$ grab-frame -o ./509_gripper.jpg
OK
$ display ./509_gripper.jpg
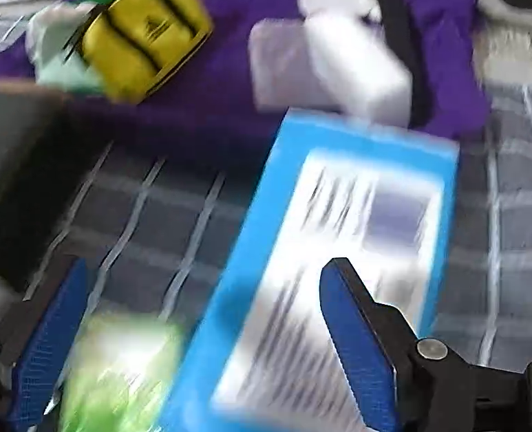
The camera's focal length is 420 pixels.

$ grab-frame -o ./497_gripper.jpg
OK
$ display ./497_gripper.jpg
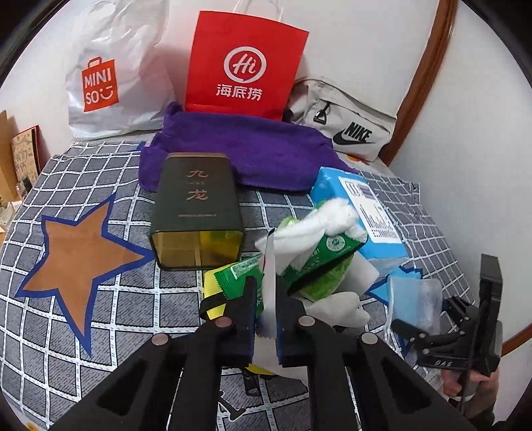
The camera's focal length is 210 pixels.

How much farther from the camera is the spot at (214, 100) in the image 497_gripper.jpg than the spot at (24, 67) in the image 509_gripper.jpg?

8.9cm

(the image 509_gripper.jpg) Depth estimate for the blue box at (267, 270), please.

16.5cm

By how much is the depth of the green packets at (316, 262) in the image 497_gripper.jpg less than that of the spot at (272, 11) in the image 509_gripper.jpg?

16.7cm

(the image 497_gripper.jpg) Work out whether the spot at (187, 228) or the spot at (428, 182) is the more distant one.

the spot at (428, 182)

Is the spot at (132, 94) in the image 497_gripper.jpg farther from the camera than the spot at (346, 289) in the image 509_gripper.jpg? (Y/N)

Y

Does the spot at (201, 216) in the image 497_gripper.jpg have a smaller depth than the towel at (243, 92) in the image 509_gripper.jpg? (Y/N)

Y

